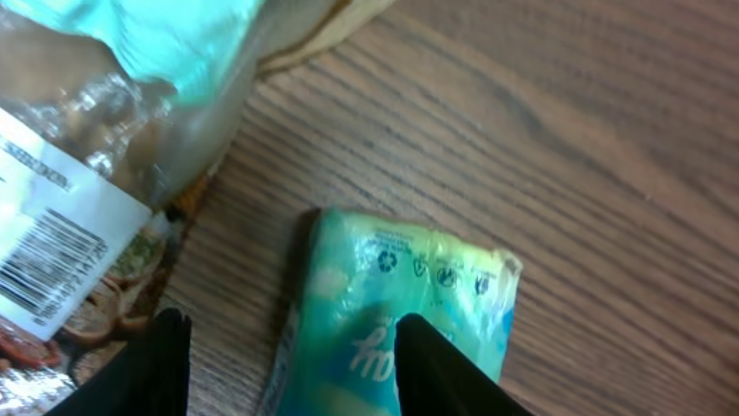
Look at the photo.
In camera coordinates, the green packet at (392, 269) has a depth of 4.5 inches.
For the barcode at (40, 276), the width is 0.6 inches.
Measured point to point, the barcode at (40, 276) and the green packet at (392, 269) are 3.1 inches apart.
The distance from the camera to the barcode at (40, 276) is 3.8 inches.
